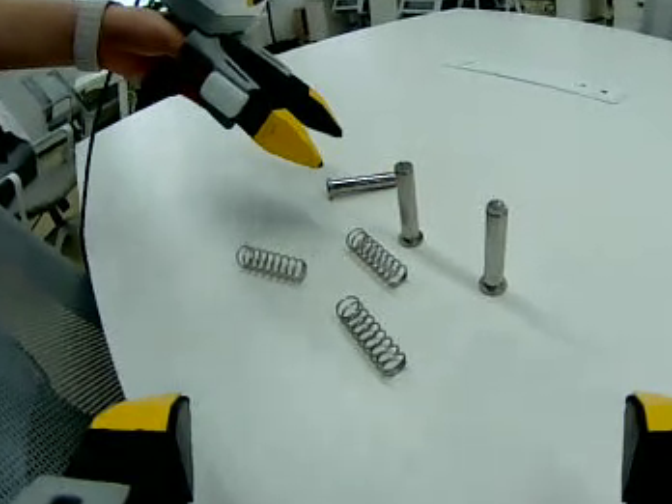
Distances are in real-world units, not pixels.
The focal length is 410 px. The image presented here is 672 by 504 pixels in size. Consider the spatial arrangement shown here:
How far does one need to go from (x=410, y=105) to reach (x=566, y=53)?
39.1cm

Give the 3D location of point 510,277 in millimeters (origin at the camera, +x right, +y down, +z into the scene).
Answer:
(108, 17, 238)

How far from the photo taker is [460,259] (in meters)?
0.260

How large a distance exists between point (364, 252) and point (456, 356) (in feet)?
0.335

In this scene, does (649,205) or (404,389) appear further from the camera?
(649,205)

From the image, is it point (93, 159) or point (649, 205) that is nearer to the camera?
point (649, 205)

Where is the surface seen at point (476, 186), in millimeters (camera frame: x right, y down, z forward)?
(115, -54, 319)

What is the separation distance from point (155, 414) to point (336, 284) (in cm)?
17.9

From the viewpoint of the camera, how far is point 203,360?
0.237 metres

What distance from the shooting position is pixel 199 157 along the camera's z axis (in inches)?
18.75

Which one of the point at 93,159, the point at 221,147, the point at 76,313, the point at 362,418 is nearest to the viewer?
the point at 362,418

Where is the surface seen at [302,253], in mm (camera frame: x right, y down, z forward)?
(-25, 2, 298)

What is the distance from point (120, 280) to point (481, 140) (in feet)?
1.199

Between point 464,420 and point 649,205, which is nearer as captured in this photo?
point 464,420

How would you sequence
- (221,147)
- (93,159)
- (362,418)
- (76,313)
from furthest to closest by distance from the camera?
1. (93,159)
2. (221,147)
3. (76,313)
4. (362,418)

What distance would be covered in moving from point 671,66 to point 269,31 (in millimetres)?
4701

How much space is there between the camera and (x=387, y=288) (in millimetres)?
255

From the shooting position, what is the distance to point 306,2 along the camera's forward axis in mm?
4191

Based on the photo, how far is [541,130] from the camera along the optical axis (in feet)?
1.236

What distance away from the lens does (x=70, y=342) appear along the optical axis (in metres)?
0.286

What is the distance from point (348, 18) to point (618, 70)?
4331 millimetres

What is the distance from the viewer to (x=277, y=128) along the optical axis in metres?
0.272

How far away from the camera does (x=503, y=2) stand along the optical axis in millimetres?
3264
